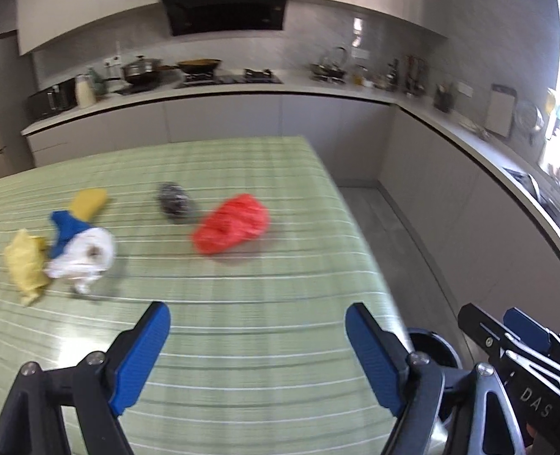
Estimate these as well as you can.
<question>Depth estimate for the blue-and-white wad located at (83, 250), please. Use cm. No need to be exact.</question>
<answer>Its depth is about 25 centimeters.</answer>
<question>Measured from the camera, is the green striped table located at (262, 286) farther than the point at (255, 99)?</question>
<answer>no</answer>
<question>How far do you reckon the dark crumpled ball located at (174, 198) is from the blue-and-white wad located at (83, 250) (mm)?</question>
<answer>It's about 153 millimeters.</answer>
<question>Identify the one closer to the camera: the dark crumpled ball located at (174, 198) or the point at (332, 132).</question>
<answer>I'd say the dark crumpled ball located at (174, 198).</answer>
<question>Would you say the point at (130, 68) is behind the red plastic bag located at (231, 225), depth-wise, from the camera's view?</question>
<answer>yes</answer>
